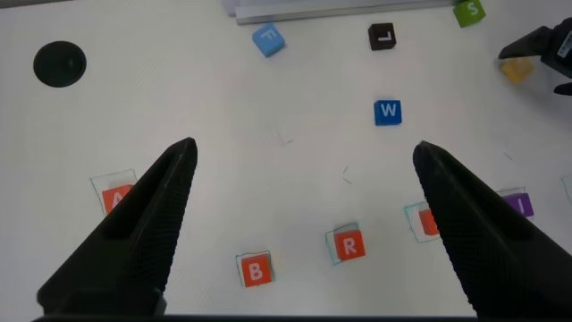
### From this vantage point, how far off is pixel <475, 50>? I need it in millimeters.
404

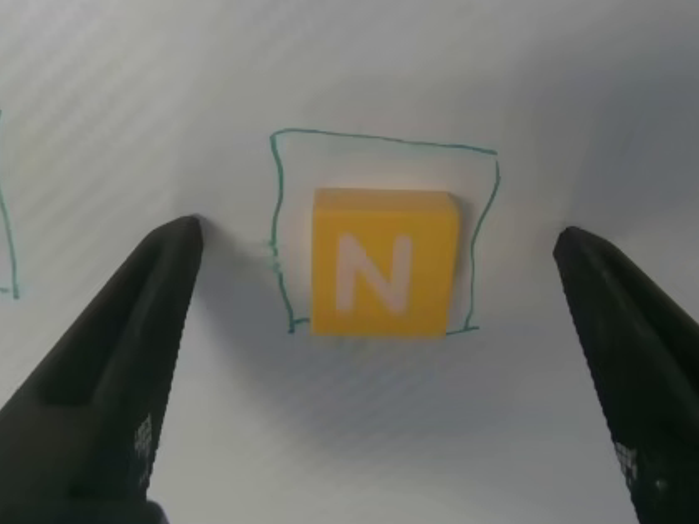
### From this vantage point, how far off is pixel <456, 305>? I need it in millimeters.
134

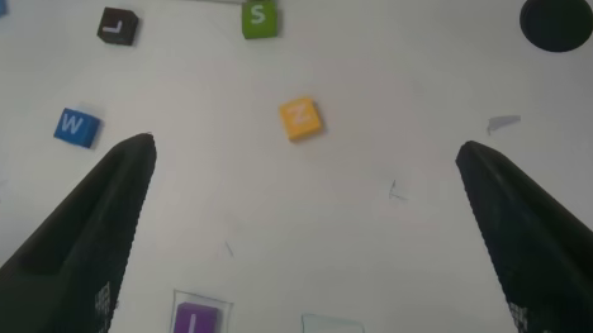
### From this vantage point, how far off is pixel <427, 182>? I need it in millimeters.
348

